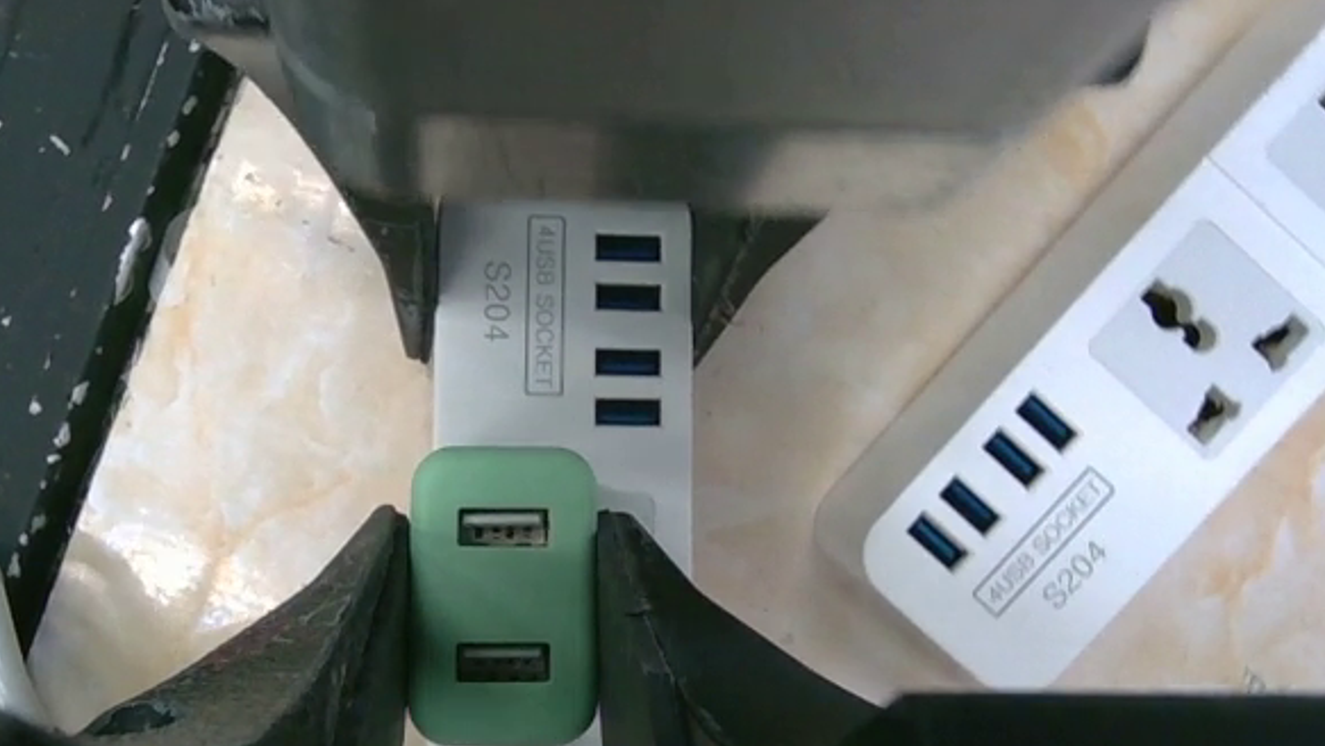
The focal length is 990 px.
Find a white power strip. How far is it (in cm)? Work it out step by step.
Position in the image: (1305, 194)
Edge pixels: (1086, 214), (1300, 414)
Size in pixels = √((1300 − 1086)² + (414 − 214)²) = 293 px
Real size ≈ 5.6 cm
Depth = focal length × real size ÷ size in pixels = 990 × 5.6 ÷ 293 = 18.9 cm
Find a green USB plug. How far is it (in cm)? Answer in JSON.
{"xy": [501, 496], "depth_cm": 13.3}
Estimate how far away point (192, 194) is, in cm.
21.3
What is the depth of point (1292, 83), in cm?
18.3
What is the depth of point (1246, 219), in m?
0.185
